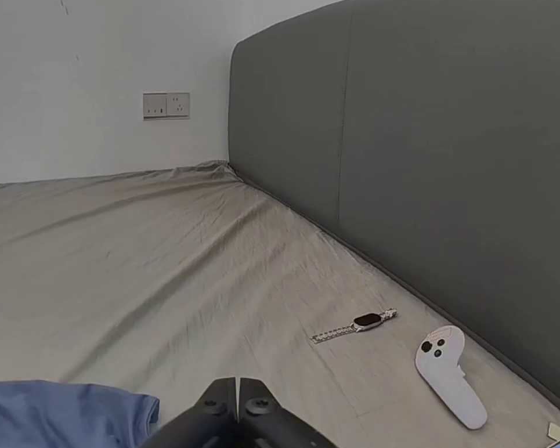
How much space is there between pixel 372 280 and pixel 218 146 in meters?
0.951

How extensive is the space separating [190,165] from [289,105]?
2.048ft

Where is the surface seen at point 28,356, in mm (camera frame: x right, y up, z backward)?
(-290, -154, -287)

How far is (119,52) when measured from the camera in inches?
39.43

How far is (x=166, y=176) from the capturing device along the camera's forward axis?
1148 millimetres

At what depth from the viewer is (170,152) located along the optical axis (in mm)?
1225

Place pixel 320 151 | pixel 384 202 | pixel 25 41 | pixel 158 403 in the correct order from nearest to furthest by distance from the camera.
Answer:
1. pixel 158 403
2. pixel 384 202
3. pixel 320 151
4. pixel 25 41

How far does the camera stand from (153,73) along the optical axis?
42.81 inches

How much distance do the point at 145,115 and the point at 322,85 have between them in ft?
2.526

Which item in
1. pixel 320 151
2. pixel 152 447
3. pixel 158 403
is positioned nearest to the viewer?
pixel 152 447

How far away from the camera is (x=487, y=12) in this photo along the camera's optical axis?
1.030ft

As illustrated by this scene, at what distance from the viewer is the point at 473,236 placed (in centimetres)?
39.5

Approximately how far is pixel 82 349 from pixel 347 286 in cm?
40.0

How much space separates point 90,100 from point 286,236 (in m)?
0.905

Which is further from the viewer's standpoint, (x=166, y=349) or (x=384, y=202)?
(x=384, y=202)

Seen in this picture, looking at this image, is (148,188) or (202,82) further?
(202,82)

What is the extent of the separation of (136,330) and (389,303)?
0.368 metres

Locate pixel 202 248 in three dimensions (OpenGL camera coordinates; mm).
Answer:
(-145, -46, -608)

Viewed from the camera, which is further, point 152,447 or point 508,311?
point 508,311

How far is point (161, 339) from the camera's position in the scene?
1.188 ft

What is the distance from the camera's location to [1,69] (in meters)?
0.806

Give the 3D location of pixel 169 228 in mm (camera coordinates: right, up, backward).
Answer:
(-238, -8, -685)

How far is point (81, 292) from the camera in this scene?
42.6 cm
